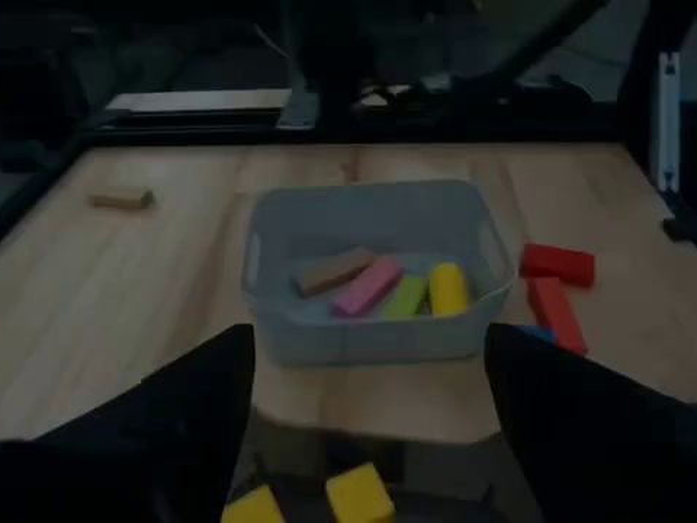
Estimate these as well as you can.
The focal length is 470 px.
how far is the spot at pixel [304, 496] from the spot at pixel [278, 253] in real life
Best guess: 21.6 cm.
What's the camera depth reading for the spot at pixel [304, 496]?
Looks like 29.8 cm.
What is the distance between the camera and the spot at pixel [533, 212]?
Estimated at 50.5 cm.
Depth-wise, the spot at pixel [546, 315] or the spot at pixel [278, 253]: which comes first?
The spot at pixel [546, 315] is closer to the camera.
